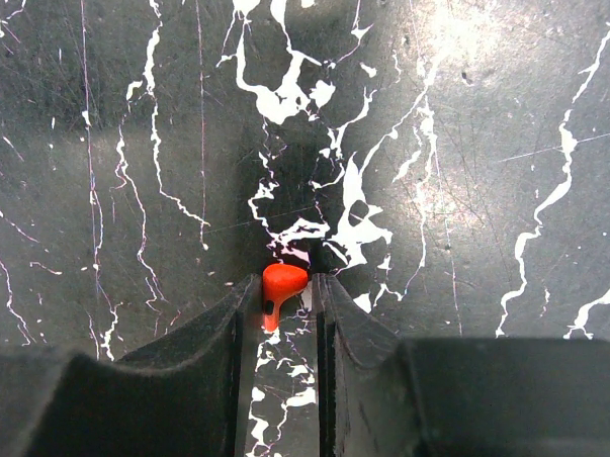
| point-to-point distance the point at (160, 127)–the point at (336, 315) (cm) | 8.6 |
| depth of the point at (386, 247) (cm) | 14.3 |
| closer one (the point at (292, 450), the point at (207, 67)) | point at (207, 67) |
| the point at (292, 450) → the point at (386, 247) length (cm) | 12.1 |
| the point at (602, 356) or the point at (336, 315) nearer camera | point at (602, 356) |
